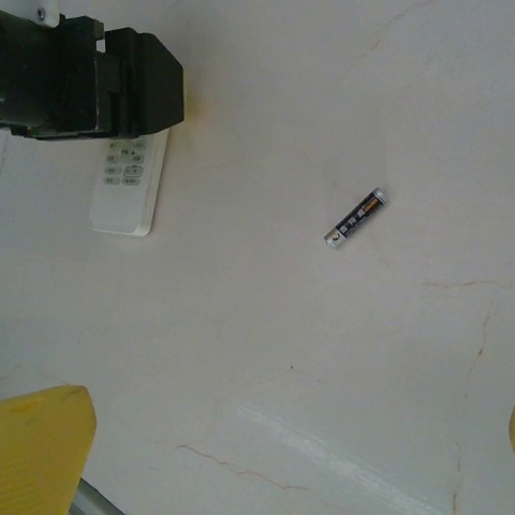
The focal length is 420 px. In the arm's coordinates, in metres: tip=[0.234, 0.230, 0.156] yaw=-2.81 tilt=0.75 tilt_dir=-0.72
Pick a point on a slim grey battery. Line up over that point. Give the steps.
Slim grey battery: pixel (376, 201)
Spot straight below the gripper: (414, 363)
Error right in the picture: about -0.016 m
Error up in the picture: about 0.089 m
Picture right, in the arm's axes = (cos(yaw), sin(yaw)) = (cos(-2.81), sin(-2.81)) = (-0.946, -0.326)
Picture up, in the arm's axes = (-sin(yaw), cos(yaw)) = (0.326, -0.946)
Move = error right * picture right + error up * picture up = -0.016 * (-0.946, -0.326) + 0.089 * (0.326, -0.946) = (0.044, -0.079) m
New position = tip + move = (0.234, 0.230) + (0.044, -0.079) = (0.278, 0.151) m
Length of the move = sqrt(0.044^2 + (-0.079)^2) = 0.090 m
Already lined up (within 0.02 m)? 0.090 >= 0.02, so no
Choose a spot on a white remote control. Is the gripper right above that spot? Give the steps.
White remote control: pixel (124, 193)
Spot straight below the gripper: (414, 363)
Error right in the picture: about -0.206 m
Error up in the picture: about 0.117 m
Picture right, in the arm's axes = (cos(yaw), sin(yaw)) = (cos(-2.81), sin(-2.81)) = (-0.946, -0.326)
Picture up, in the arm's axes = (-sin(yaw), cos(yaw)) = (0.326, -0.946)
Move = error right * picture right + error up * picture up = -0.206 * (-0.946, -0.326) + 0.117 * (0.326, -0.946) = (0.233, -0.044) m
New position = tip + move = (0.234, 0.230) + (0.233, -0.044) = (0.467, 0.186) m
Length of the move = sqrt(0.233^2 + (-0.044)^2) = 0.237 m
Lined up (within 0.02 m)? 0.237 >= 0.02, so no
